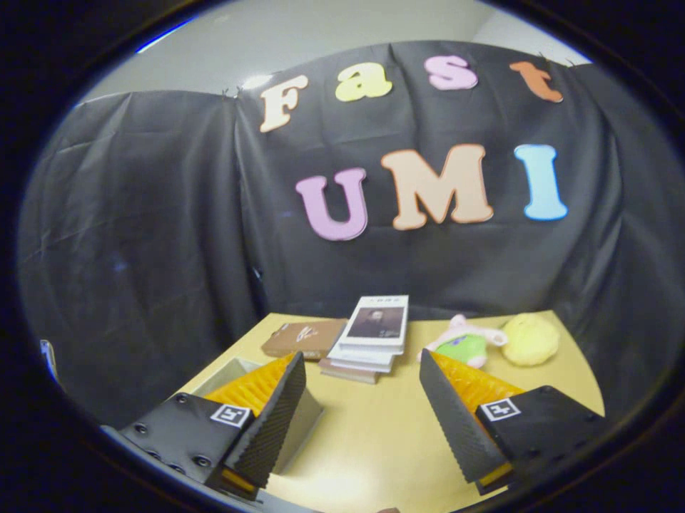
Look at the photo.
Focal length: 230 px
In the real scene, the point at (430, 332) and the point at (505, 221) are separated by 20 inches, point to point.
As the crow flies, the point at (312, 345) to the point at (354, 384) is 7 inches.
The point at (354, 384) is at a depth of 20 inches.
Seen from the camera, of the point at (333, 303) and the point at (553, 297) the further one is the point at (333, 303).
